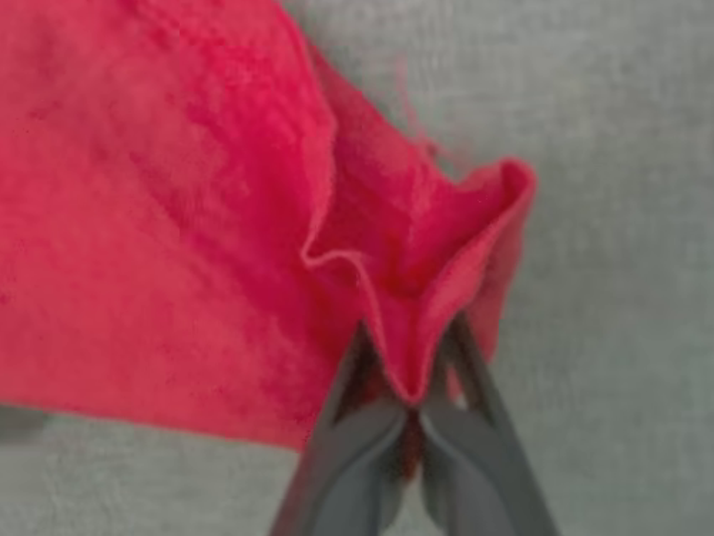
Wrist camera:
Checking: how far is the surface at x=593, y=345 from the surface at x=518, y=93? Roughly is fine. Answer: 52 mm
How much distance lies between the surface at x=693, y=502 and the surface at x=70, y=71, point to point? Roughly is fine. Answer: 151 mm
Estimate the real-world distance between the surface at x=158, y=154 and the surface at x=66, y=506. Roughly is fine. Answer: 82 mm
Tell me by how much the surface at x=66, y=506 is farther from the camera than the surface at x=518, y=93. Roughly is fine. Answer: 24 mm
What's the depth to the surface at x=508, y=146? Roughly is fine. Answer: 135 mm
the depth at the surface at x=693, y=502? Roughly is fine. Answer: 133 mm
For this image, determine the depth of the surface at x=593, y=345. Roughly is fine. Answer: 135 mm
